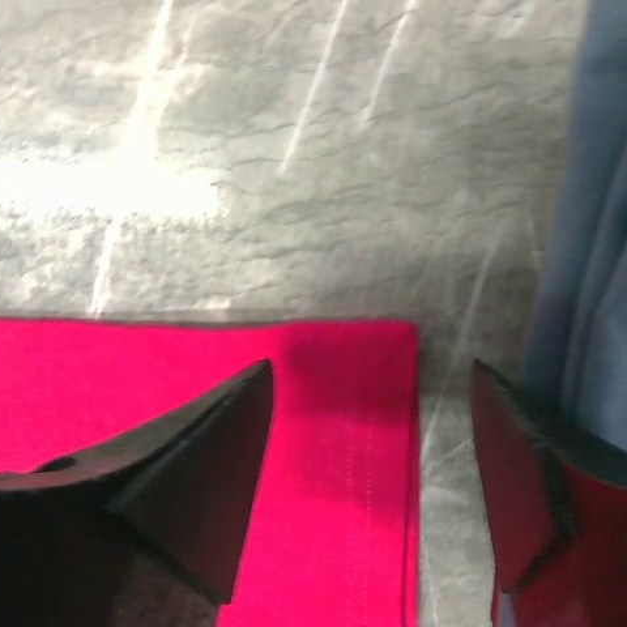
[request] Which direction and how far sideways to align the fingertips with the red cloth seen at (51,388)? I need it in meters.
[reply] 0.101 left
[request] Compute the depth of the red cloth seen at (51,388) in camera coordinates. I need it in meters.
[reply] 0.161
